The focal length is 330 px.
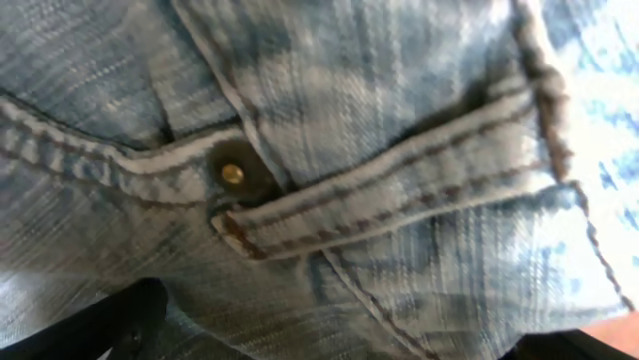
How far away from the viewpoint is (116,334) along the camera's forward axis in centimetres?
7.5

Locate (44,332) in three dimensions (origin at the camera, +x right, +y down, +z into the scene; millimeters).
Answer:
(-53, 29, 62)

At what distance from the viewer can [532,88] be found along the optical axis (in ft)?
0.22

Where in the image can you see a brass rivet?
(232,174)

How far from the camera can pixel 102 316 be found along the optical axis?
7.0 centimetres

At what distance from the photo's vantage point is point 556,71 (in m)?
0.07

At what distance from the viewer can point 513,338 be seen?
0.250 ft

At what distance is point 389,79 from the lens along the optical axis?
0.07 metres

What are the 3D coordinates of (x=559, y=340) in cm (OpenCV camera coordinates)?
(4.7, 3.1, 6.3)

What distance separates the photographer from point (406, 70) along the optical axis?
0.07m

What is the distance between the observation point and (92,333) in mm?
67
